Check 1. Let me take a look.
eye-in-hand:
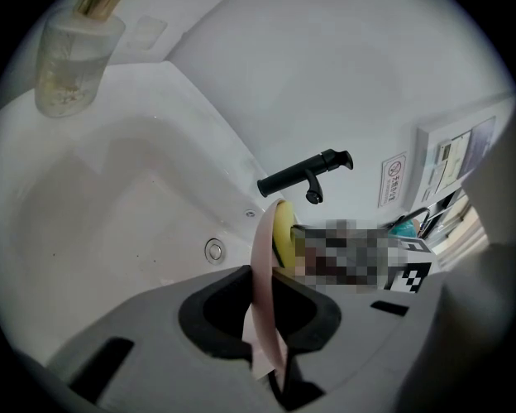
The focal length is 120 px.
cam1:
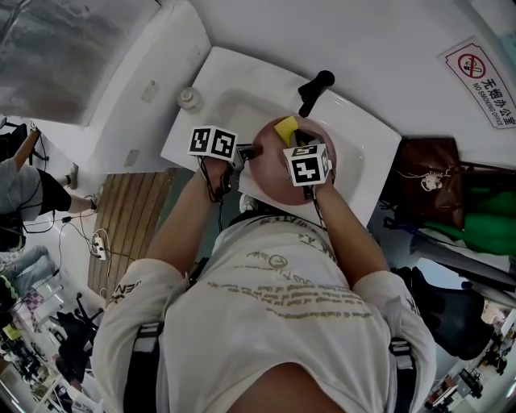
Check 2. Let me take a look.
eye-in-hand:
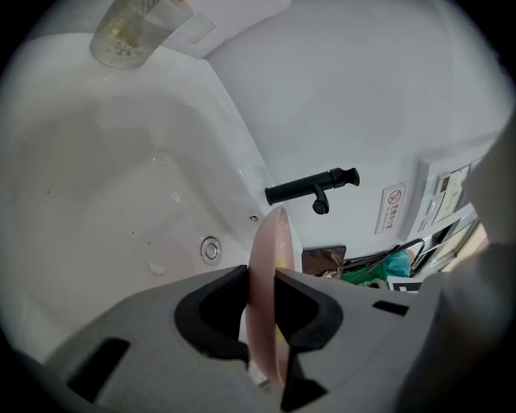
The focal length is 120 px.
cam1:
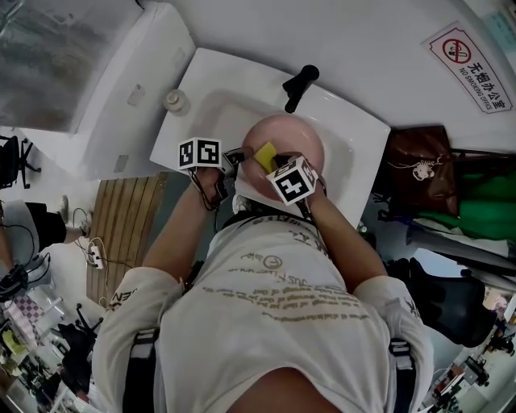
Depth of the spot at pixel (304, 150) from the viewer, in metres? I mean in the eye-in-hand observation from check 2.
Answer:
The camera is 0.310 metres from the spot at pixel (304, 150).
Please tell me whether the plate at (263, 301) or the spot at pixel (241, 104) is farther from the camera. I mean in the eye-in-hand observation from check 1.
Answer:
I'd go with the spot at pixel (241, 104).
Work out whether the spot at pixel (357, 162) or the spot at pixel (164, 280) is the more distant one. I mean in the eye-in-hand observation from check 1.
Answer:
That's the spot at pixel (357, 162).
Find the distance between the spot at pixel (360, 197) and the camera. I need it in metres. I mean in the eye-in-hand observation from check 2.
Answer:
The depth is 0.368 metres.
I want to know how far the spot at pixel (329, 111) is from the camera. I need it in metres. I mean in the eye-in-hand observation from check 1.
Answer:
0.232 metres or so.
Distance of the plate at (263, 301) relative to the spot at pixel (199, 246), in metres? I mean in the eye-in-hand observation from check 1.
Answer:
~0.201 metres
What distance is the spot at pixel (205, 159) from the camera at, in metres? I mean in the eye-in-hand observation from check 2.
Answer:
The camera is 0.199 metres from the spot at pixel (205, 159).
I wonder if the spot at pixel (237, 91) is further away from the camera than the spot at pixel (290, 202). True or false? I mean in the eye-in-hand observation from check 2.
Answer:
False
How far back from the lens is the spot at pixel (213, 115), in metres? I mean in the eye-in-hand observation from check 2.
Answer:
I'd estimate 0.172 metres.
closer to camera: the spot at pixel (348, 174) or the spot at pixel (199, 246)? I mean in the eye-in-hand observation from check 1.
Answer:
The spot at pixel (199, 246) is in front.
